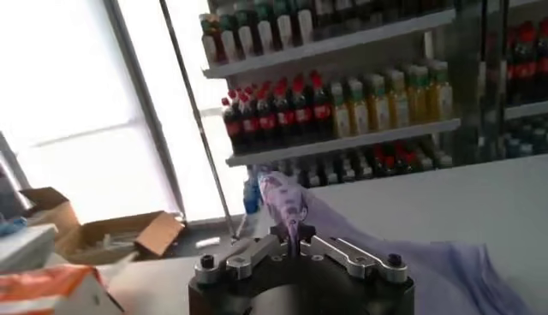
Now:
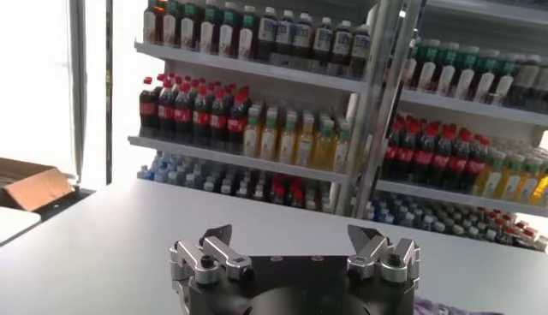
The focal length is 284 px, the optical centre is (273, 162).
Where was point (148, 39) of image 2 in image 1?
[213, 63]
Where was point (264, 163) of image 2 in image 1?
[362, 138]
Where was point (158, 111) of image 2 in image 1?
[245, 126]
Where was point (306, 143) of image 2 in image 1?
[403, 101]
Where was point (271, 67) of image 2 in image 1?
[341, 38]
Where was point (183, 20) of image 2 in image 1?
[240, 29]
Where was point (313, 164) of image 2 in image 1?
[417, 120]
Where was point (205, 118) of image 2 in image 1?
[291, 116]
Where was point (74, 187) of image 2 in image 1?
[183, 223]
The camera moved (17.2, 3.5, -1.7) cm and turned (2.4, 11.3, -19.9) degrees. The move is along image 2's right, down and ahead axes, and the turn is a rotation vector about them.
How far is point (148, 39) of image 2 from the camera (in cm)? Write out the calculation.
Match in image 1: (213, 63)
Lens distortion: small
Without the rotation = (213, 63) rotated by (-2.4, -11.3, 19.9) degrees = (192, 47)
Disparity in x = 192 − 148 = 44 px
Pixels from centre = 192 − 273 = -81 px
Depth = (focal length × move right − pixels from centre × move ahead) / disparity = (284 × 17.2 − (-81) × (-1.7)) / 44 = (4884.8 − 137.7) / 44 = 4747.1 / 44 = 107.9 cm
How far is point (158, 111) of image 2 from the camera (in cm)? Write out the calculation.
Match in image 1: (245, 126)
Lens distortion: small
Without the rotation = (245, 126) rotated by (-2.4, -11.3, 19.9) degrees = (201, 119)
Disparity in x = 201 − 158 = 43 px
Pixels from centre = 201 − 273 = -72 px
Depth = (focal length × move right − pixels from centre × move ahead) / disparity = (284 × 17.2 − (-72) × (-1.7)) / 43 = (4884.8 − 122.4) / 43 = 4762.4 / 43 = 110.8 cm
